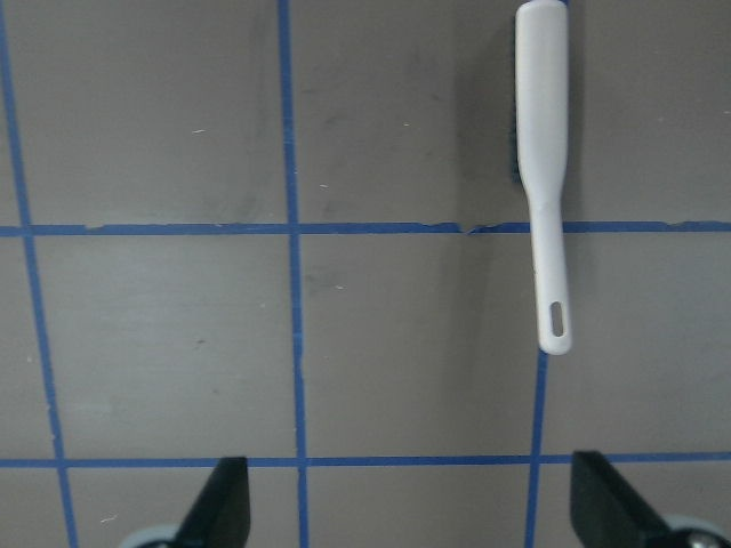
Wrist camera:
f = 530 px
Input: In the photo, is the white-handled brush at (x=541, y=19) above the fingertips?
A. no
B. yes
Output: B. yes
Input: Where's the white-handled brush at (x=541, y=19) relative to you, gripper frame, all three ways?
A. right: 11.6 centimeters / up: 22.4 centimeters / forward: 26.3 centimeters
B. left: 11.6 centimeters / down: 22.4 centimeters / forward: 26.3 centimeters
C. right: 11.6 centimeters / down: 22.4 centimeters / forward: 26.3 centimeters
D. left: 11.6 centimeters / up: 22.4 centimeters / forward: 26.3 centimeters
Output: A. right: 11.6 centimeters / up: 22.4 centimeters / forward: 26.3 centimeters
